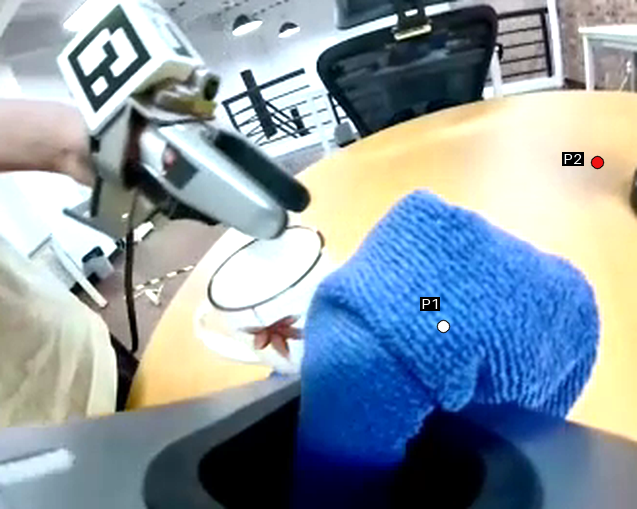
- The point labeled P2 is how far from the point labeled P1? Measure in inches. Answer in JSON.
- {"result_in": 15.0}
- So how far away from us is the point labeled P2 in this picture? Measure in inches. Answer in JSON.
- {"result_in": 9.9}
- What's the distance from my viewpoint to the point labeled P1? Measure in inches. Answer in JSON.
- {"result_in": 2.4}
